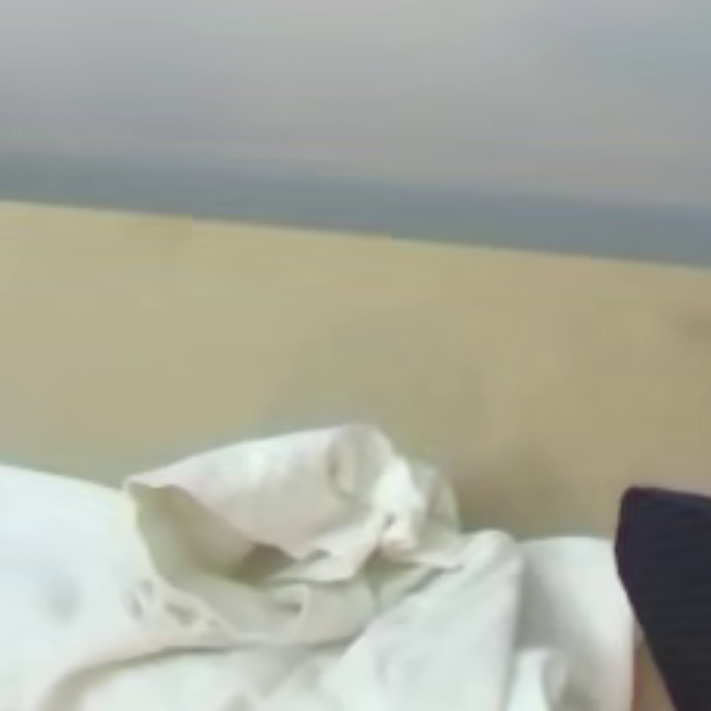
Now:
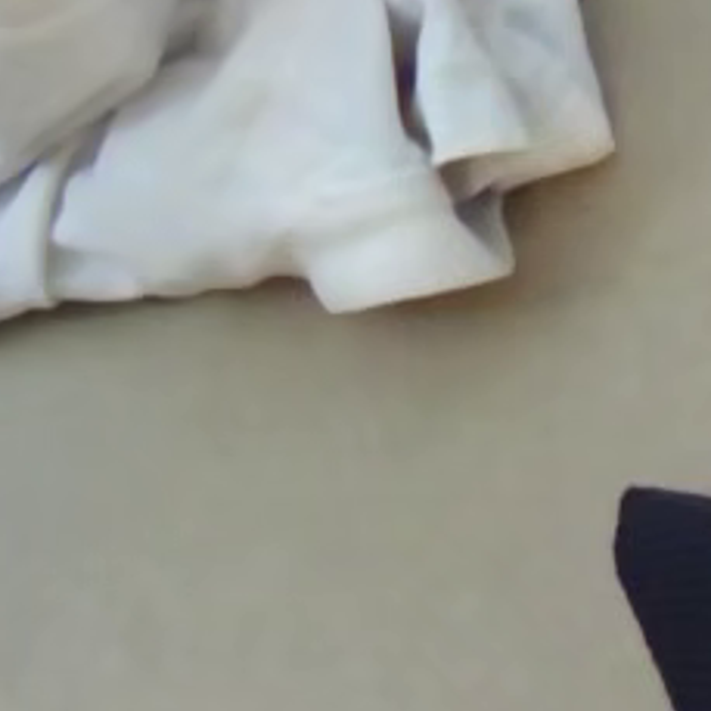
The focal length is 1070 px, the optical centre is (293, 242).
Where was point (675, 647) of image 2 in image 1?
on the gripper
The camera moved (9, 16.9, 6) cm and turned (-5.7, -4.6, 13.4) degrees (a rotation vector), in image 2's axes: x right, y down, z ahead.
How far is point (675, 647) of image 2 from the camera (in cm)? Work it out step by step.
In image 1: it moves with the camera, so can't triangulate
Depth ≈ 9.4 cm
